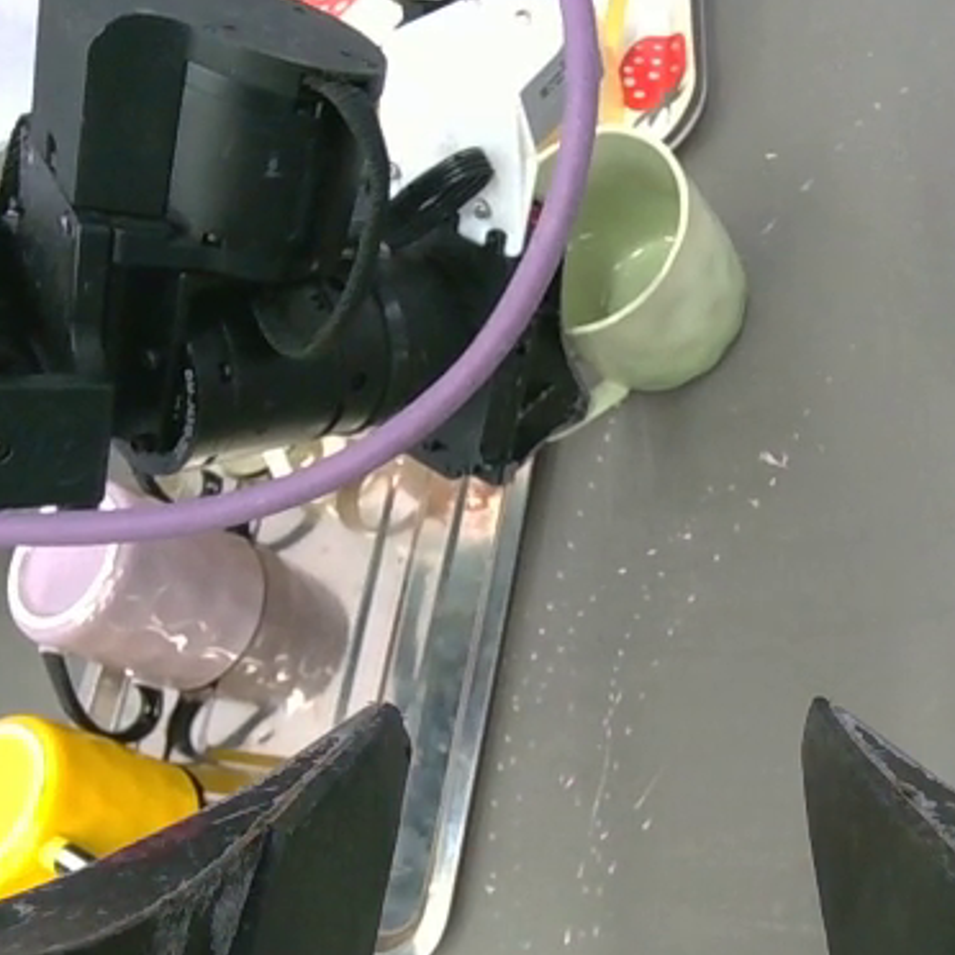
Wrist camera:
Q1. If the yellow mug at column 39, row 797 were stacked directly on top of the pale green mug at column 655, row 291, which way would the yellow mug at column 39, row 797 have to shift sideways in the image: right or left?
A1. right

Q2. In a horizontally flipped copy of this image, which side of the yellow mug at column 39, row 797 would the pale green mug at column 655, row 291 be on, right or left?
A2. left

